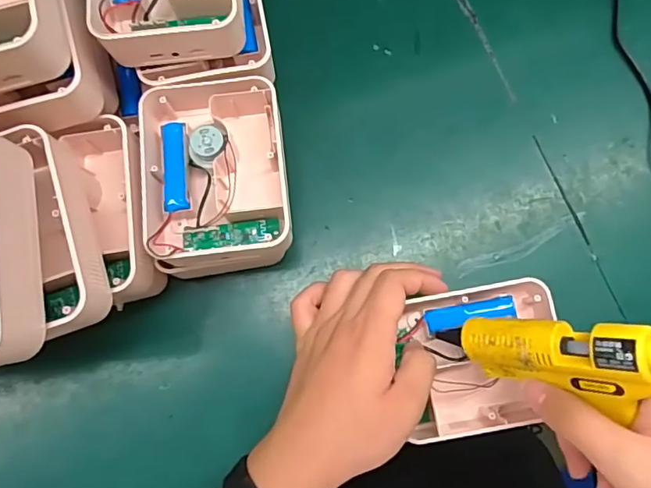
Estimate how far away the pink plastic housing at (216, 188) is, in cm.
37.2
